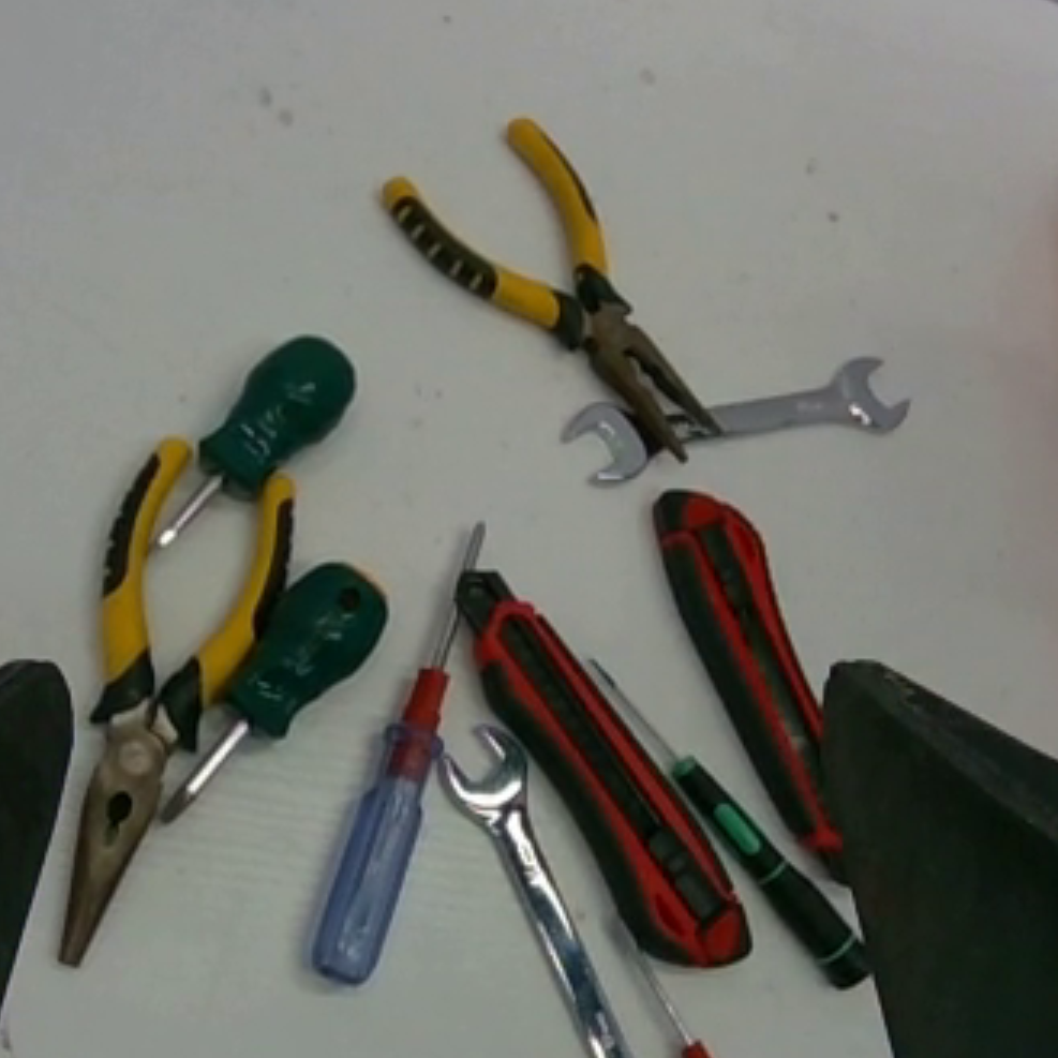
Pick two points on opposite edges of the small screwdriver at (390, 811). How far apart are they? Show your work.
True span ≈ 12.8 cm
Endpoints: (335, 977), (458, 608)
Span in the image = √((458 - 335)² + (977 - 608)²) = 389 px
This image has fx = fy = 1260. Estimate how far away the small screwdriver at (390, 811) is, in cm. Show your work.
Depth = focal length × true span / span in the image = 1260 × 12.8 / 389 = 41.5 cm
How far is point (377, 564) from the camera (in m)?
0.433
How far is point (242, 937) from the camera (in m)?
0.376
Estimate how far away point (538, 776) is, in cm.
42.9
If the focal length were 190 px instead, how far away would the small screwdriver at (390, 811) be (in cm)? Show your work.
Depth = focal length × true span / span in the image = 190 × 12.8 / 389 = 6.3 cm
